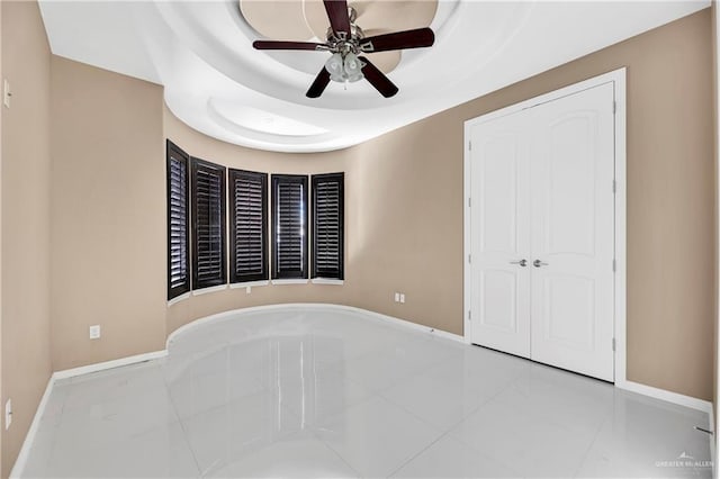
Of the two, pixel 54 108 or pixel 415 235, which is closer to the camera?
pixel 54 108

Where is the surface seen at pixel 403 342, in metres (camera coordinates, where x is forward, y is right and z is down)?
(3.92, 0.50, 1.19)

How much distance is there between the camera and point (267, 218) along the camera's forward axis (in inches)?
224

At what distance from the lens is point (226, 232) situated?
5.20 meters

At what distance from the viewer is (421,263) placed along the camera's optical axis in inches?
175

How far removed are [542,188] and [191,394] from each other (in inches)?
138

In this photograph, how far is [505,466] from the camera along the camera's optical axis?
182 cm

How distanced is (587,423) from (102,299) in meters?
4.00

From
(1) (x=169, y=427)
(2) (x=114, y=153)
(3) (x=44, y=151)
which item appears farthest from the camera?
(2) (x=114, y=153)

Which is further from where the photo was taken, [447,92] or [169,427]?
[447,92]

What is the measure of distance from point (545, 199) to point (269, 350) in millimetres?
3158

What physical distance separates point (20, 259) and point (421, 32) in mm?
2732

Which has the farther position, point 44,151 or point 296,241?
point 296,241

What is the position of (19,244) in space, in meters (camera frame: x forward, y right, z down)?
(1.92, -1.94, 0.03)

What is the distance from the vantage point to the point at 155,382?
2.84 metres

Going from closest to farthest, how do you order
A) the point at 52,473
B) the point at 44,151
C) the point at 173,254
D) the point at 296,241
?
the point at 52,473 < the point at 44,151 < the point at 173,254 < the point at 296,241

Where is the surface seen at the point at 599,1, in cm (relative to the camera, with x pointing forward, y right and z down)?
(231, 163, -163)

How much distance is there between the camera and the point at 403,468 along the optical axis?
180cm

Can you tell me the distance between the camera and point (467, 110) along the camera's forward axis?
151 inches

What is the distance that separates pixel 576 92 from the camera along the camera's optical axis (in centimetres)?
297

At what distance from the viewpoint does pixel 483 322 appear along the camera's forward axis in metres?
3.69

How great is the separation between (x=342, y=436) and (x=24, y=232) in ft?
7.44

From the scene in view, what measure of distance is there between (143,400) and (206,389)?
428mm
